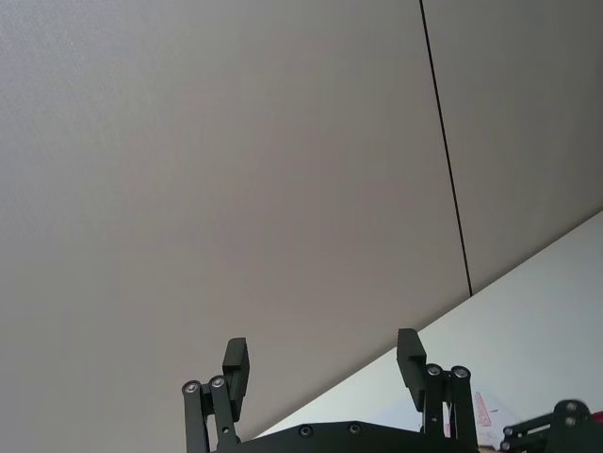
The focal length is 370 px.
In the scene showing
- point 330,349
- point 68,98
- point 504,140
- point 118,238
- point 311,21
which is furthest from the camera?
point 504,140

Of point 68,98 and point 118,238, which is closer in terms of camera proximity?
point 68,98

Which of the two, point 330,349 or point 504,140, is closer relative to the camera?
point 330,349

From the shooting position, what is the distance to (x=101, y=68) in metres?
0.305

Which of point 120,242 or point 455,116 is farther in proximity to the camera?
point 455,116

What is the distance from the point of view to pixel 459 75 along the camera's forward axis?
1.586ft

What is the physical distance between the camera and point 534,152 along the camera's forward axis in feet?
1.922

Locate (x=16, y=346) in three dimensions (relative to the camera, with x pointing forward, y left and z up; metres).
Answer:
(0.311, 0.241, -0.101)

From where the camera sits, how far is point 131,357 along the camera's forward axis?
0.355 meters

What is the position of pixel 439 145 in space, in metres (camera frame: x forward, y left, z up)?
(0.490, -0.184, 0.109)

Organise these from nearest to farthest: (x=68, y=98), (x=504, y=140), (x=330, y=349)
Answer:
(x=68, y=98)
(x=330, y=349)
(x=504, y=140)

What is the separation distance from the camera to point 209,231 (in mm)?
370

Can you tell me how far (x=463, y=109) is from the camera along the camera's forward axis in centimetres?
49.8

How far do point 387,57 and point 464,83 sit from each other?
132 millimetres

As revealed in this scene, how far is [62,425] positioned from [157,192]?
230 millimetres

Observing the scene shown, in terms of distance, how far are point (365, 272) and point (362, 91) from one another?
217 mm

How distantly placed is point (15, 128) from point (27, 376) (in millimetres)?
209

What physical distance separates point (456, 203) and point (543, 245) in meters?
0.247

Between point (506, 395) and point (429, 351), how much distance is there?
0.086 meters

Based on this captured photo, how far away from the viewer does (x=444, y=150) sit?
0.496 metres

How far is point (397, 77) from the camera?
440 millimetres

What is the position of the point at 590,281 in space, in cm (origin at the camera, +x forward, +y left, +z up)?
(45.1, -35.6, -6.6)

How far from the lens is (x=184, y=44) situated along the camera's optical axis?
0.330 m
